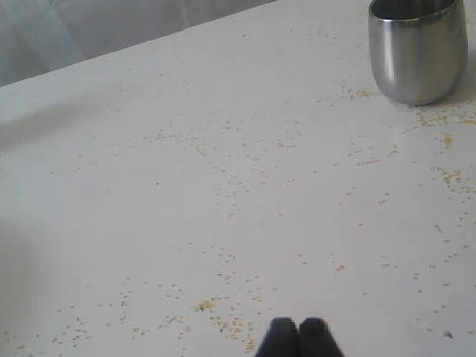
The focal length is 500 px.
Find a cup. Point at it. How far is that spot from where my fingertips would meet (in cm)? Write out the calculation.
Where the fingertips would meet: at (297, 355), depth ≈ 12.0 cm
Cup: at (418, 49), depth ≈ 36.2 cm
Ahead = object depth - fingertip depth = 36.2 - 12.0 = 24.2 cm
Right of the fingertips ≈ 9.1 cm
Down from the fingertips ≈ -15.6 cm
Total distance = √(ahead² + right² + down²) = √(24.2² + 9.1² + (-15.6)²) = 30.2 cm
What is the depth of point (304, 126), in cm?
42.9
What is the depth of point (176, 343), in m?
0.29
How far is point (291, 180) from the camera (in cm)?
38.0
